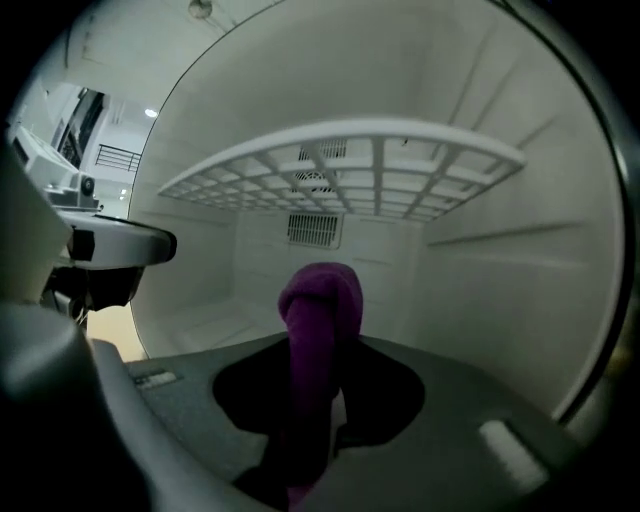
(1) From the camera, how far is the surface at <205, 244>?
Solution: 9.4 inches
(2) From the camera, how far is the surface at <254, 140>?
Solution: 2.9 inches
(3) From the camera, how far is the surface at <355, 256>?
Solution: 8.8 inches
(4) From the camera, how far is the surface at <371, 127>?
Solution: 2.1 inches
(5) From the camera, how far is the surface at <307, 181>?
Solution: 4.9 inches
